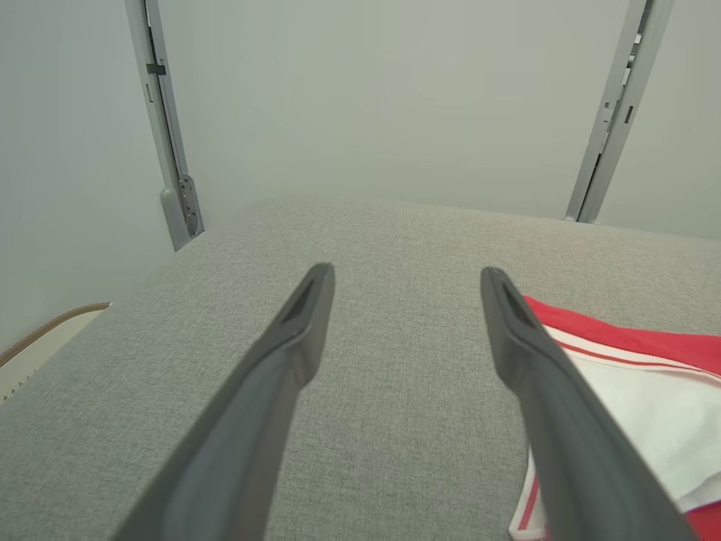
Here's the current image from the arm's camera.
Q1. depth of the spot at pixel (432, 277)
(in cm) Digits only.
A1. 36.0

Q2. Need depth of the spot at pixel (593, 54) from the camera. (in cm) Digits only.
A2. 67.8

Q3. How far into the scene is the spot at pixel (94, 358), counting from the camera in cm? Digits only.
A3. 29.3

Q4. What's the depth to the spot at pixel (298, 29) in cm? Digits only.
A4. 77.1

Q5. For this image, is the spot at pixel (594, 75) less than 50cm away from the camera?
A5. No

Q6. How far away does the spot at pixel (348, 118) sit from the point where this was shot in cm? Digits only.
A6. 84.7

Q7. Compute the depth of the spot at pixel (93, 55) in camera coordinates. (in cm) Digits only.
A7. 64.2

